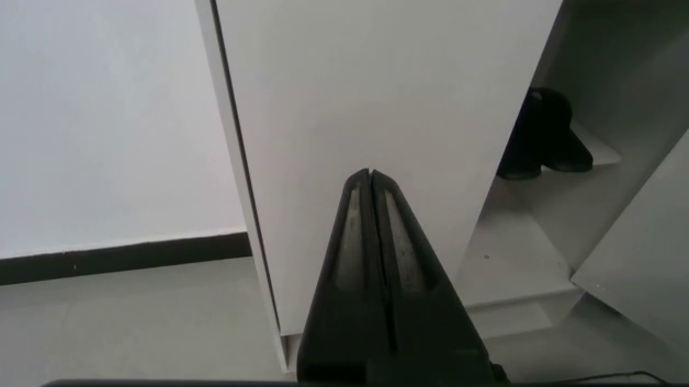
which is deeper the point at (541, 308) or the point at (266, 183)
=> The point at (541, 308), by depth.
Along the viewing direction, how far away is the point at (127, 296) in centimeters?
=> It's about 68.0cm away.
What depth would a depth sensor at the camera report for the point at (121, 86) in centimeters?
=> The camera is 49.3cm from the point at (121, 86).
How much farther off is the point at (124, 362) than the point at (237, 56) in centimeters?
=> About 38.1cm further away.
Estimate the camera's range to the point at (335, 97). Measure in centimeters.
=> About 25.3cm.
